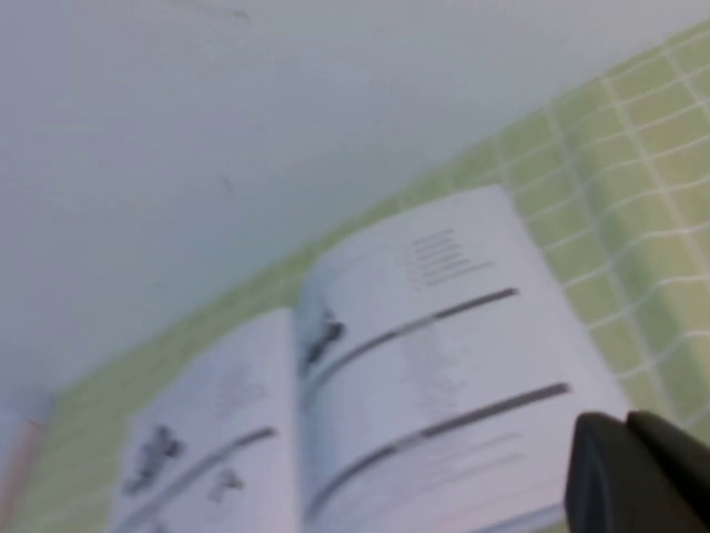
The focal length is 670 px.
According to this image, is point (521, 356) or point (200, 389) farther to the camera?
point (200, 389)

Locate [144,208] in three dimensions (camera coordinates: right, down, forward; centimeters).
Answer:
(-20.2, -7.0, 65.3)

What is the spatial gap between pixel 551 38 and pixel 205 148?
310 millimetres

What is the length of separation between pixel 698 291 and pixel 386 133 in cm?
32.0

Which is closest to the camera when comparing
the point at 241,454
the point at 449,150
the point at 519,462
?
the point at 519,462

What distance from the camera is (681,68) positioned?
0.506 metres

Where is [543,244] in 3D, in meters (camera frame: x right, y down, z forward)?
(0.128, -0.024, 0.458)

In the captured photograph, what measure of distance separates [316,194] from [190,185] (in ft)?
0.391

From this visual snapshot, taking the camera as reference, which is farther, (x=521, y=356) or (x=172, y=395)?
(x=172, y=395)

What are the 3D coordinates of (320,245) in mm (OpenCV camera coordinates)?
(-33, -34, 649)

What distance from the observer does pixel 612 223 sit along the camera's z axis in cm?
42.5

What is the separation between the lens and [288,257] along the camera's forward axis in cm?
67.2

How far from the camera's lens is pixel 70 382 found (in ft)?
2.625

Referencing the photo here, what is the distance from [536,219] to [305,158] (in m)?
0.231

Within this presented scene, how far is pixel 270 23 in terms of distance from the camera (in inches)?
21.27

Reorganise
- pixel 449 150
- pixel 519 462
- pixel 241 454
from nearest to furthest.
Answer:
1. pixel 519 462
2. pixel 241 454
3. pixel 449 150

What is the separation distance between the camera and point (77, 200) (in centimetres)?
64.9

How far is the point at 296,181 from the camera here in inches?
24.88

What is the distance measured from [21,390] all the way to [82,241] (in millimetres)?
252

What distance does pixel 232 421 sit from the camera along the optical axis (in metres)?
0.516

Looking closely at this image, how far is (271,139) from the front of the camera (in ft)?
1.984

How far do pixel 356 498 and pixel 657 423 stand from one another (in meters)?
0.289

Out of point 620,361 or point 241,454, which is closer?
point 620,361
